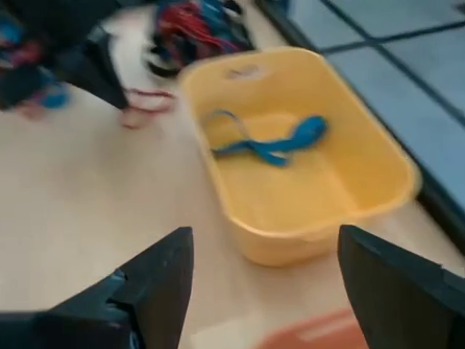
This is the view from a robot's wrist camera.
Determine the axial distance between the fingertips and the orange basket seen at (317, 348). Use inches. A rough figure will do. 3 inches.
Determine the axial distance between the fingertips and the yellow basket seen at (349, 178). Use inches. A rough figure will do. 8 inches.
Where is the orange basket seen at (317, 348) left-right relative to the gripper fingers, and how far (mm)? 47 millimeters to the right.
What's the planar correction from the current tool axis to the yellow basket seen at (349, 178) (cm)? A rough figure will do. 11 centimeters to the right / 5 centimeters down.
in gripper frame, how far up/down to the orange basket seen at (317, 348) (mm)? 121 millimeters down.
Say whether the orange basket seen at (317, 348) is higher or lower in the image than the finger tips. Lower.
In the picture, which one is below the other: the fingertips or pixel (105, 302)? Pixel (105, 302).
